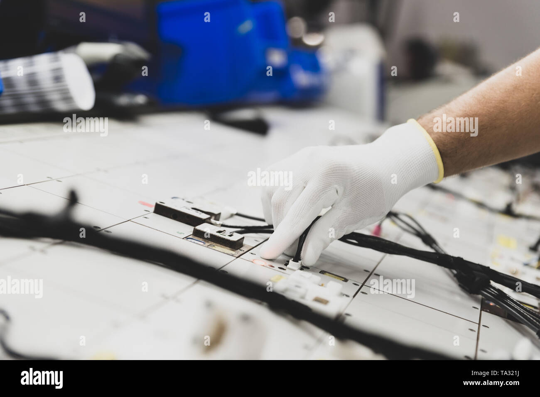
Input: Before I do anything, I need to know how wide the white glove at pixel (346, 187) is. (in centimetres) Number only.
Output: 8.5
